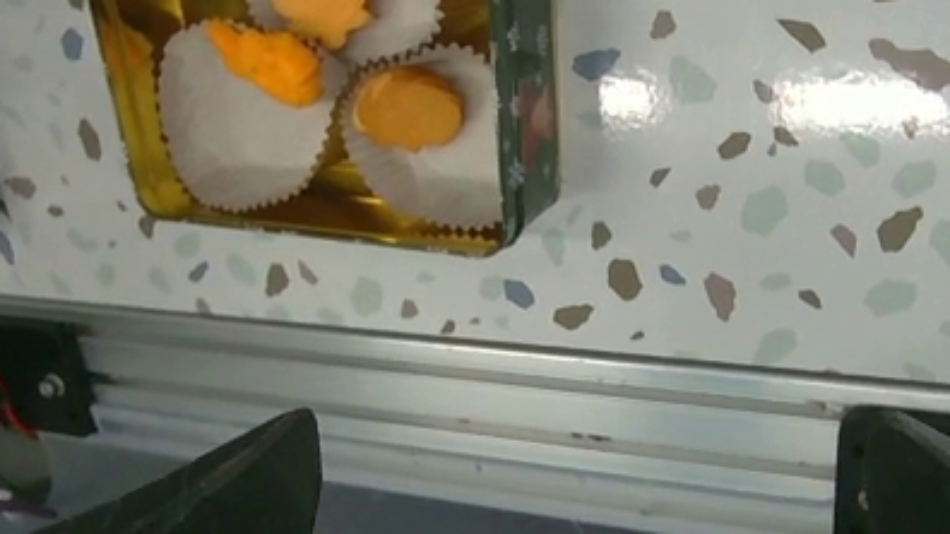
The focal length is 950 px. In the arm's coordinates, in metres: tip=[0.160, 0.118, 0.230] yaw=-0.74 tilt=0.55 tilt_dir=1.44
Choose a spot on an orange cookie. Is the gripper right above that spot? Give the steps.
Orange cookie: at (405, 109)
Going straight down, the gripper lands at: (802, 124)
Offset right in the picture ≈ -0.145 m
Offset up in the picture ≈ 0.002 m
Picture right, in the arm's axes = (cos(yaw), sin(yaw)) = (cos(-0.74), sin(-0.74)) = (0.738, -0.674)
Picture up, in the arm's axes = (-sin(yaw), cos(yaw)) = (0.674, 0.738)
Move = offset right × picture right + offset up × picture up = -0.145 × (0.738, -0.674) + 0.002 × (0.674, 0.738) = (-0.106, 0.099) m
New position = tip + move = (0.160, 0.118) + (-0.106, 0.099) = (0.054, 0.217) m
Distance to move = √((-0.106)² + 0.099²) = 0.145 m
Lined up (within 0.02 m)? 0.145 ≥ 0.02, so no
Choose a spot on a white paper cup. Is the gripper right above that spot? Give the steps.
White paper cup: at (246, 150)
Going straight down, the gripper lands at: (802, 124)
Offset right in the picture ≈ -0.238 m
Offset up in the picture ≈ -0.027 m
Picture right, in the arm's axes = (cos(yaw), sin(yaw)) = (cos(-0.74), sin(-0.74)) = (0.738, -0.674)
Picture up, in the arm's axes = (-sin(yaw), cos(yaw)) = (0.674, 0.738)
Move = offset right × picture right + offset up × picture up = -0.238 × (0.738, -0.674) + (-0.027) × (0.674, 0.738) = (-0.194, 0.140) m
New position = tip + move = (0.160, 0.118) + (-0.194, 0.140) = (-0.034, 0.258) m
Distance to move = √((-0.194)² + 0.140²) = 0.239 m
Lined up (within 0.02 m)? 0.239 ≥ 0.02, so no
